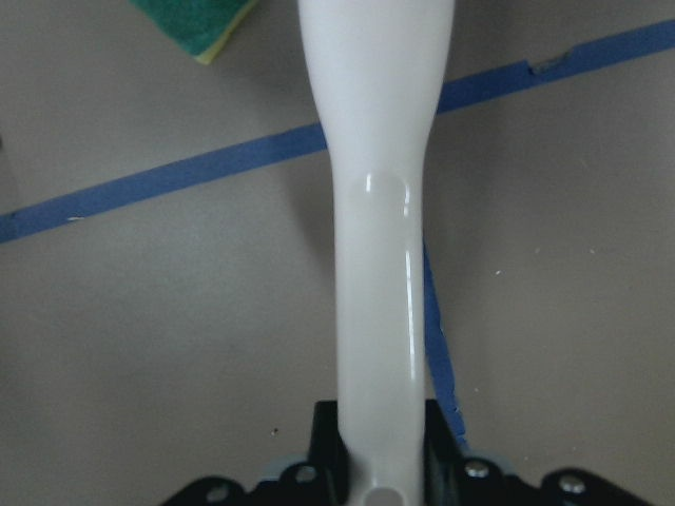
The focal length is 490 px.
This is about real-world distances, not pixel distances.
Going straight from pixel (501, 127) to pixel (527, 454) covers 15.6 cm.
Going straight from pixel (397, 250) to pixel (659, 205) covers 13.7 cm.
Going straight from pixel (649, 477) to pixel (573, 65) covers 20.6 cm.
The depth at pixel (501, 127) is 18.1 cm.
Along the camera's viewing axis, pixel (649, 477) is 24.5 cm out.
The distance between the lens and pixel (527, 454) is 23.5 cm.
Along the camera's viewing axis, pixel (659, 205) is 19.6 cm out.
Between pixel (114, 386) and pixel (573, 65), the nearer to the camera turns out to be pixel (573, 65).
